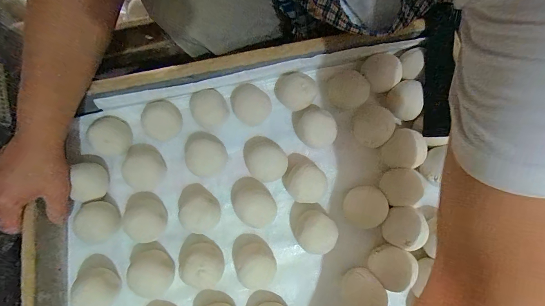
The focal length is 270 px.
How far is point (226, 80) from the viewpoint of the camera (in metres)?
0.388

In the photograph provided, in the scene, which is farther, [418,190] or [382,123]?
[382,123]

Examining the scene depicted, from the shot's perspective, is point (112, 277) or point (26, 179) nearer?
point (26, 179)

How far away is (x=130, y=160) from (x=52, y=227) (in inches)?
5.05

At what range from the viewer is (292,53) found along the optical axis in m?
0.375

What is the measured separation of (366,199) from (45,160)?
16.48 inches

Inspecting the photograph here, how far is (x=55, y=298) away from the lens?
1.096ft

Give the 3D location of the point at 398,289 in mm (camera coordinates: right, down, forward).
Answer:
(151, 164, 325)

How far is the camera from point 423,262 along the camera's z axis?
351 millimetres

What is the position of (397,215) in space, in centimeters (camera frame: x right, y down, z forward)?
(16.1, 8.0, 34.7)

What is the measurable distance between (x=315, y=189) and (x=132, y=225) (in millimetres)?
252

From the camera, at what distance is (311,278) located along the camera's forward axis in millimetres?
363

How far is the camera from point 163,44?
1.871ft

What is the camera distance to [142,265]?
1.147 ft

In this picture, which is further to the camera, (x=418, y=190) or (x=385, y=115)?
(x=385, y=115)

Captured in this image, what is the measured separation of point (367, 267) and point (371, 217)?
0.064 metres

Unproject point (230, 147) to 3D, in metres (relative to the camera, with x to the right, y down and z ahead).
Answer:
(-0.063, -0.009, 0.405)

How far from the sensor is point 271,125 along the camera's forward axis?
1.343ft

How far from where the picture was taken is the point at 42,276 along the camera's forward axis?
0.325 m

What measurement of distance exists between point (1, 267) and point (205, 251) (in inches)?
9.52

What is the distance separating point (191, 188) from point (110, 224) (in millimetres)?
128
